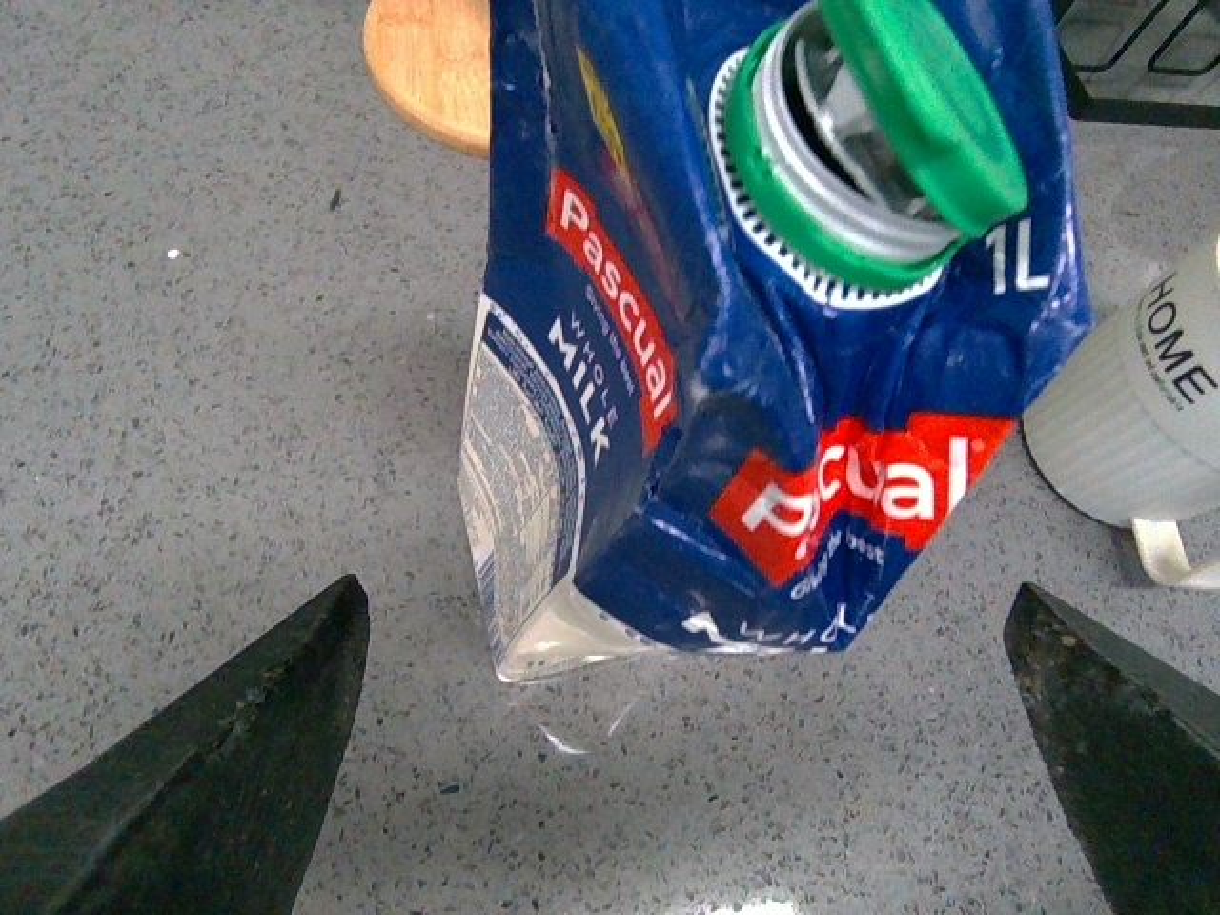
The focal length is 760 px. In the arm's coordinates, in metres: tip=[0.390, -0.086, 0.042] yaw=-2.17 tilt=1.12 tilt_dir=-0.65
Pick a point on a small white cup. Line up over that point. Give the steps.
Small white cup: pixel (1125, 429)
Spot straight below the gripper: (685, 607)
Gap right in the image ≈ 0.179 m
Gap up in the image ≈ 0.116 m
Image right, in the arm's axes = (cos(yaw), sin(yaw)) = (cos(-2.17), sin(-2.17)) = (-0.564, -0.826)
Image up, in the arm's axes = (-sin(yaw), cos(yaw)) = (0.826, -0.564)
Move = gap right · image right + gap up · image up = 0.179 · (-0.564, -0.826) + 0.116 · (0.826, -0.564) = (-0.005, -0.213) m
Goal = tip + move = (0.390, -0.086) + (-0.005, -0.213) = (0.385, -0.299) m
Distance to move = √((-0.005)² + (-0.213)²) = 0.213 m
Lined up before the move (within 0.02 m)? 0.213 ≥ 0.02, so no
